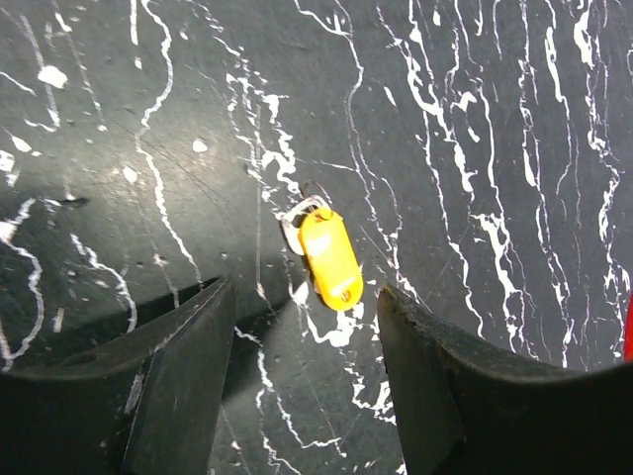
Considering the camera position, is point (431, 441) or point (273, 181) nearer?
point (431, 441)

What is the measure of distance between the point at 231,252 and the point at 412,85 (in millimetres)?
130

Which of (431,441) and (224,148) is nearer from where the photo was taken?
(431,441)

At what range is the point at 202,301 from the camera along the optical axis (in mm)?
117

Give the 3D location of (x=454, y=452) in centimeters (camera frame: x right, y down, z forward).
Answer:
(2.7, 3.9, 7.1)

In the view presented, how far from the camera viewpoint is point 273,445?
16.5cm

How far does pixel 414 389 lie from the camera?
0.10 meters

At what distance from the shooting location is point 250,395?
0.16 m

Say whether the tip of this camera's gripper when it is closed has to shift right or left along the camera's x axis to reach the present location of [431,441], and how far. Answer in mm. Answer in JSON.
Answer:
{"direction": "right", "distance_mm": 28}

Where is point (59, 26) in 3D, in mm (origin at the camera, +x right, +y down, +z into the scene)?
(-78, -67, 119)

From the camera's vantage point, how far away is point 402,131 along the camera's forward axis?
0.20 metres

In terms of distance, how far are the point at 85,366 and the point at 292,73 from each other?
13.8cm

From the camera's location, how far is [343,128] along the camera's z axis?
0.587 ft

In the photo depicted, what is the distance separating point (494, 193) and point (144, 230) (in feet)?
0.68

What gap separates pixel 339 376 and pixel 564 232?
0.22 m

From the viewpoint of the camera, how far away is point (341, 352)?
0.18 m

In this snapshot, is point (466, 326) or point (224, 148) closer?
point (224, 148)

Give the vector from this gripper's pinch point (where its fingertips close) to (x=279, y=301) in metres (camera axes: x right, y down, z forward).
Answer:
(-0.011, 0.007, 0.015)

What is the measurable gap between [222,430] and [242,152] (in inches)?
4.33

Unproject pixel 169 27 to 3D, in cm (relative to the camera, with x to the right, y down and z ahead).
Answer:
(-5.0, -7.6, 13.7)

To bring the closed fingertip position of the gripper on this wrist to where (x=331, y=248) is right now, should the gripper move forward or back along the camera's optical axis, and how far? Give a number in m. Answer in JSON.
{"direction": "forward", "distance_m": 0.020}

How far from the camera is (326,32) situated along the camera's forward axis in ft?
0.56

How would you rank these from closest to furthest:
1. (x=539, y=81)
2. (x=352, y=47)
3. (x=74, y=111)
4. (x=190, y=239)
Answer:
(x=74, y=111)
(x=190, y=239)
(x=352, y=47)
(x=539, y=81)

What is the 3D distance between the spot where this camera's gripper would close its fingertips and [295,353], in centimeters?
3.7

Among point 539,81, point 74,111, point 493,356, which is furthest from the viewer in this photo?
point 539,81

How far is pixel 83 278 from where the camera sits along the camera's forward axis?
4.92 inches

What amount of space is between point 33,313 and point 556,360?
1.092 ft
